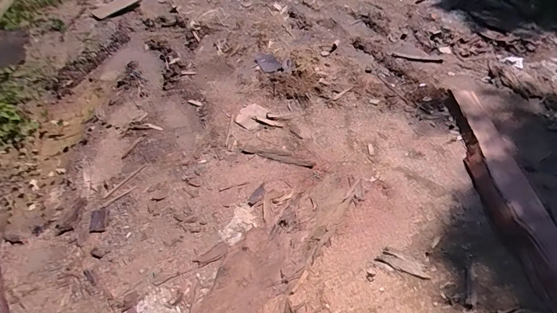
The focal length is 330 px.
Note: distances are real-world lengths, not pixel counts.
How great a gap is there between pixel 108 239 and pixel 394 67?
2.23 m

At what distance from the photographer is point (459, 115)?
2.19 meters

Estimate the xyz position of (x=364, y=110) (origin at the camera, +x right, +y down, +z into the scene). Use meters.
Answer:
(0.579, -0.312, 2.240)

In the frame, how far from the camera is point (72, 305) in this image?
1357mm

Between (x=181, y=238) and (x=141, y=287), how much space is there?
0.26 m

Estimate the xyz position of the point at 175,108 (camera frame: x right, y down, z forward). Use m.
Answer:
(-0.696, -0.327, 2.250)

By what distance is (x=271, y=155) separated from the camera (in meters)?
1.96

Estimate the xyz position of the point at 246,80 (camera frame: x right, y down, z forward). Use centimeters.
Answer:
(-23.8, -56.3, 245.9)

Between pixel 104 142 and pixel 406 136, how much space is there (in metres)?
1.86

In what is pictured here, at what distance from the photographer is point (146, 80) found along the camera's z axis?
243.3 centimetres

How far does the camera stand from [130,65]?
253.4cm

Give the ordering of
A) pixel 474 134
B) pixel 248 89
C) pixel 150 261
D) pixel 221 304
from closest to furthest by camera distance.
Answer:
pixel 221 304
pixel 150 261
pixel 474 134
pixel 248 89

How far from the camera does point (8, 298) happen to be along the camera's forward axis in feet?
4.50

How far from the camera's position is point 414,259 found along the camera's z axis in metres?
1.56

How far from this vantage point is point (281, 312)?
1367 millimetres

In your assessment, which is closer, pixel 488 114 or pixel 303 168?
pixel 303 168

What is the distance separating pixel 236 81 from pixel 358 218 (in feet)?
4.50

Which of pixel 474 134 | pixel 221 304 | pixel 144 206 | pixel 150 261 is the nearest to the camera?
pixel 221 304

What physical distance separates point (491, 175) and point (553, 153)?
0.55 m

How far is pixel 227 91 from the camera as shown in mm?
2385

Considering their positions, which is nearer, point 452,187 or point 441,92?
point 452,187

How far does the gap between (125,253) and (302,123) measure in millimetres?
1268

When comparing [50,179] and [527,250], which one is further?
[50,179]
